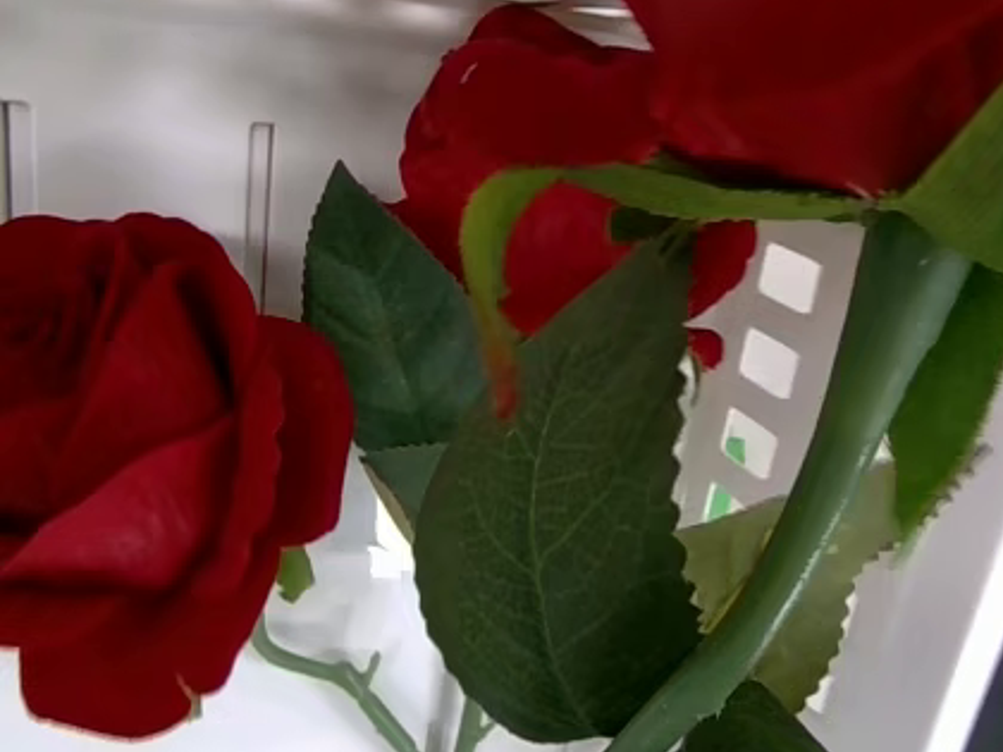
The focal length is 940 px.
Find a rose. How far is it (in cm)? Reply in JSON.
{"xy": [154, 461], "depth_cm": 15.4}
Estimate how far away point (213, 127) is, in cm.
20.2
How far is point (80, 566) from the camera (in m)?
0.155
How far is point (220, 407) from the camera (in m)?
0.161
